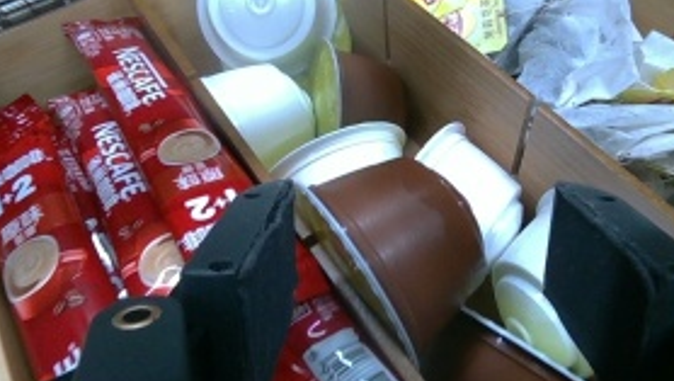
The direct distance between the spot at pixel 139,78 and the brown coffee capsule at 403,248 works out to 0.102 meters.
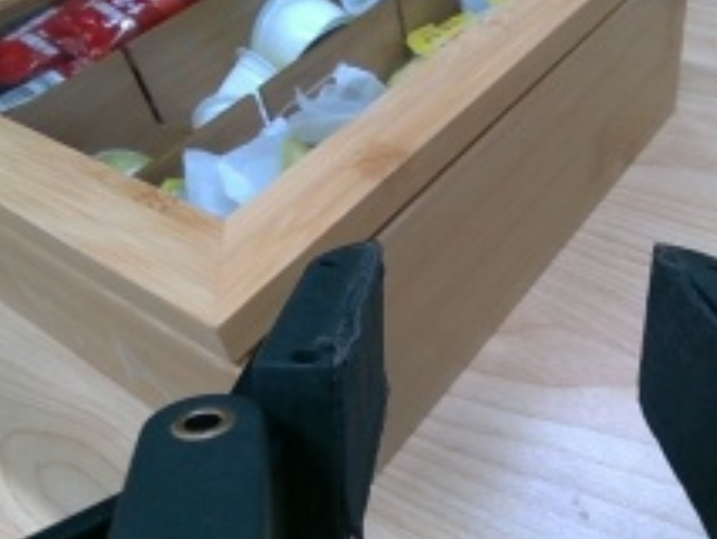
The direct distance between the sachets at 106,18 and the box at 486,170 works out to 0.165 meters.
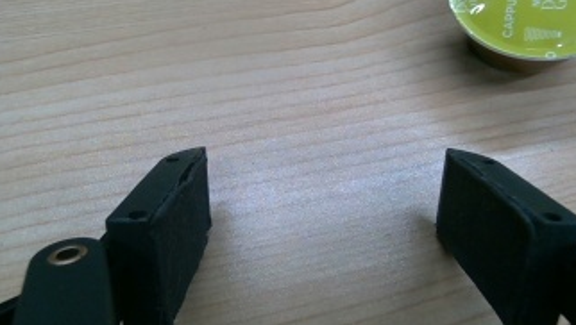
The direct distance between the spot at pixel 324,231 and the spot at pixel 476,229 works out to 0.043 meters.
